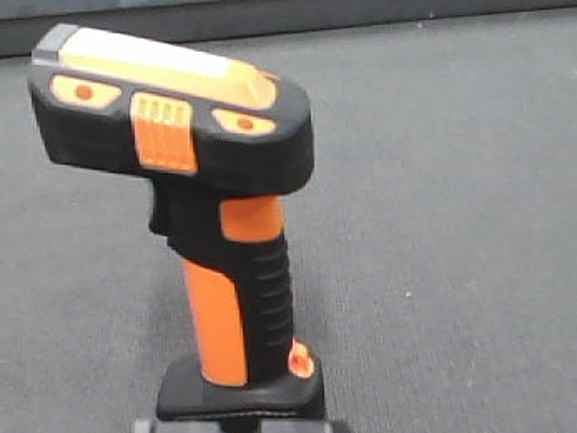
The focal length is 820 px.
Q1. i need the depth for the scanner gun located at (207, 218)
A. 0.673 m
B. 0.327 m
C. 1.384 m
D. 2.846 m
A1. B. 0.327 m

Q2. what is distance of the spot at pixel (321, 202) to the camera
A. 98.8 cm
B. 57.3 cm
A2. B. 57.3 cm

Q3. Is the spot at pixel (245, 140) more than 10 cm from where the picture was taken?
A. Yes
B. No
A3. A. Yes

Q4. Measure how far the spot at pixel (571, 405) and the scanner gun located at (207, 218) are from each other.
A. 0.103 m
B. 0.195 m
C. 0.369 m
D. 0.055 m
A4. B. 0.195 m

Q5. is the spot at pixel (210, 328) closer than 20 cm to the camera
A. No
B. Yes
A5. A. No

